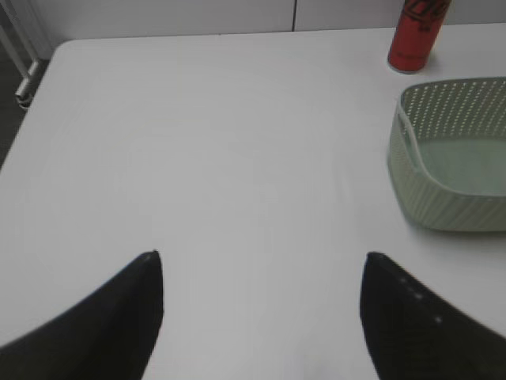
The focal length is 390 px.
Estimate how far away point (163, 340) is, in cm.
36.7
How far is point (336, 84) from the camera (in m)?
0.593
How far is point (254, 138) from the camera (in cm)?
52.1
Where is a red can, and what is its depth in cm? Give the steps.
Pixel: (415, 36)
Opposite edges: (397, 25), (435, 39)
Span in the image = √((435 - 397)² + (39 - 25)²) = 40 px
Actual span ≈ 5.8 cm
Distance = focal length × actual span / span in the image = 390 × 5.8 / 40 = 56.5 cm
